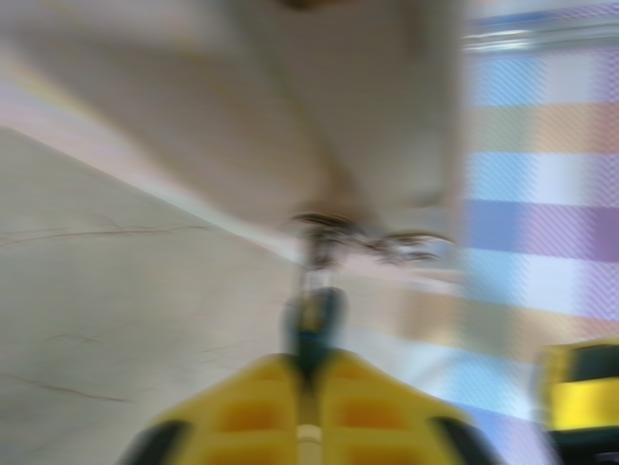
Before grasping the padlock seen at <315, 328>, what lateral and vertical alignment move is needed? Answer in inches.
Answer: 0.1 in right, 0.6 in up
